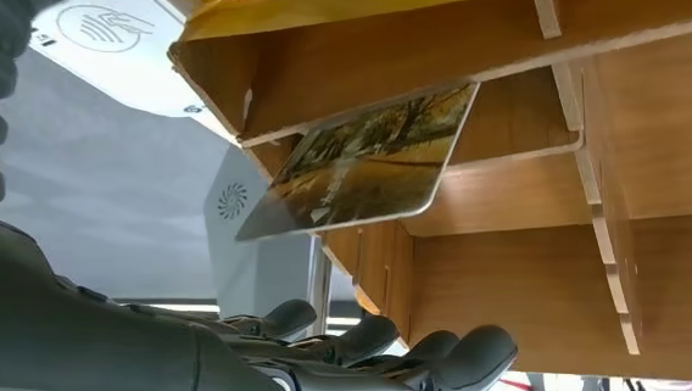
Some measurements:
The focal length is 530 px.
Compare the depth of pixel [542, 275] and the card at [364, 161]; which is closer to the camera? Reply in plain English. The card at [364, 161], it seems.
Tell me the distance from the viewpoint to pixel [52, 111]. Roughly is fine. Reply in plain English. Somewhere near 2114 millimetres.
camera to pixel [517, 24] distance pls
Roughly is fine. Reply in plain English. Somewhere near 119 millimetres.
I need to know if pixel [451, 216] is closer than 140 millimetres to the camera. no
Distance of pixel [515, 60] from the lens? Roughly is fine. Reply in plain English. 116 millimetres.
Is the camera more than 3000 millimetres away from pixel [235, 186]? no
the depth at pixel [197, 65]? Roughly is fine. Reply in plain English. Looks like 154 millimetres.
